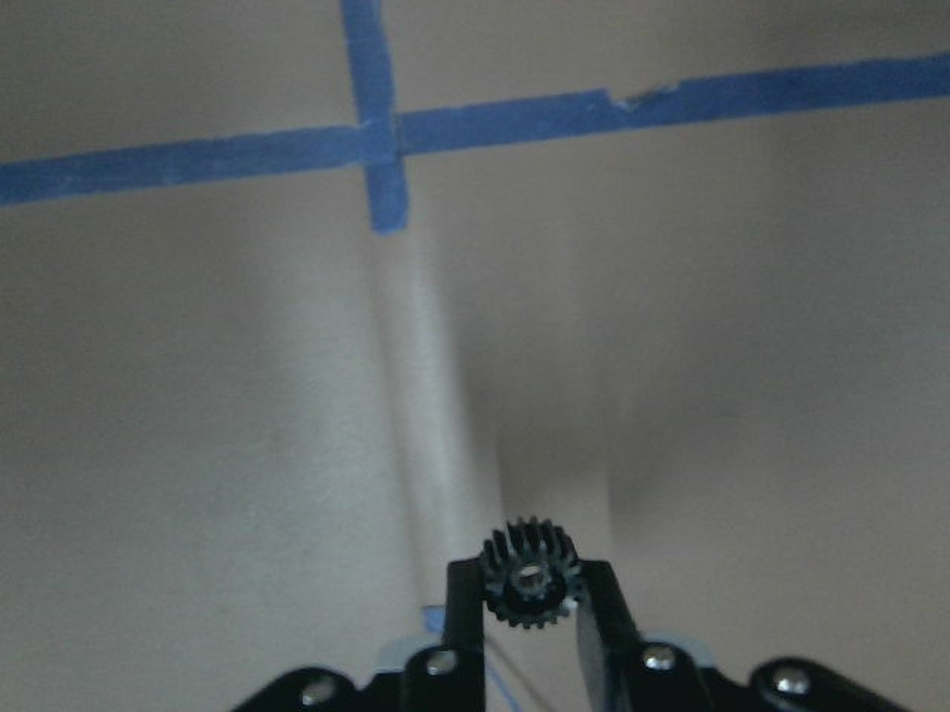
1. Would the gear make it through a 0.009m-wide passage? (yes/no)
no
2. Estimate the distance between the camera and the gear. Reply in plain English.
The gear lies at roughly 0.146m from the camera.
